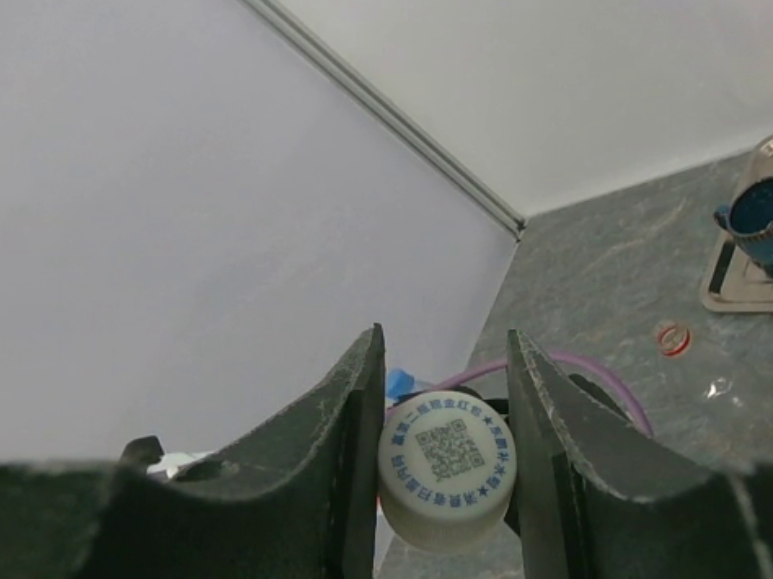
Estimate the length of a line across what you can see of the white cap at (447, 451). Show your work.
Physical size ≈ 2.8 cm
Edge pixels: (447, 392), (447, 552)
Apparent size = 552 − 392 = 160 px
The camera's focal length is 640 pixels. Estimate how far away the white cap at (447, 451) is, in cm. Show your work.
Depth = focal length × physical size / apparent size = 640 × 2.8 / 160 = 11.2 cm
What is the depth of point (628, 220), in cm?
92.2
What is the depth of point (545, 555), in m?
0.08
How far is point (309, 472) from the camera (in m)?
0.07
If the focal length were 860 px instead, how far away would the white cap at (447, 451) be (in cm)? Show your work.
Depth = focal length × physical size / apparent size = 860 × 2.8 / 160 = 15.1 cm
